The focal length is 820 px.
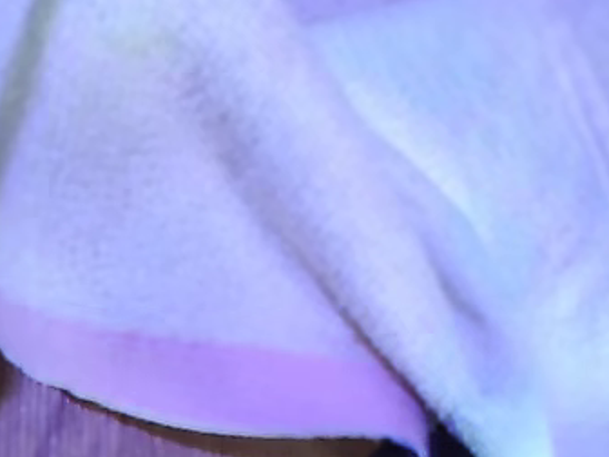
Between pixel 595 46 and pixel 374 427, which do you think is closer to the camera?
pixel 374 427

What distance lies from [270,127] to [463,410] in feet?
0.186

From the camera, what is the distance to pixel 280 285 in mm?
143

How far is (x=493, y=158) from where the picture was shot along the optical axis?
0.155 metres

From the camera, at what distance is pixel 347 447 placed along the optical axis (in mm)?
142

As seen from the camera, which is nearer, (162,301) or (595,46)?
(162,301)

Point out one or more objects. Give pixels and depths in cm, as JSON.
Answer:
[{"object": "towel", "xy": [359, 167], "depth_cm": 13.9}]

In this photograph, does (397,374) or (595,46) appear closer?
(397,374)

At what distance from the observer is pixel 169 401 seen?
0.470 ft

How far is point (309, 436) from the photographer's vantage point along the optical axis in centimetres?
14.1

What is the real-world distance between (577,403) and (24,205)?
0.103m

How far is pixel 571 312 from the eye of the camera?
148 millimetres

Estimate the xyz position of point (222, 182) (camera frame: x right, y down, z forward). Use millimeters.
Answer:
(-14, -8, 142)

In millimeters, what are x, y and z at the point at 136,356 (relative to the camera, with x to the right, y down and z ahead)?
(-29, 22, 145)

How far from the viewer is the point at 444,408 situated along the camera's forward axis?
0.436 feet

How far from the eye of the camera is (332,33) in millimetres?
159

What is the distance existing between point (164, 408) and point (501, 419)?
5.8cm

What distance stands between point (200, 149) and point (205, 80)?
0.011m
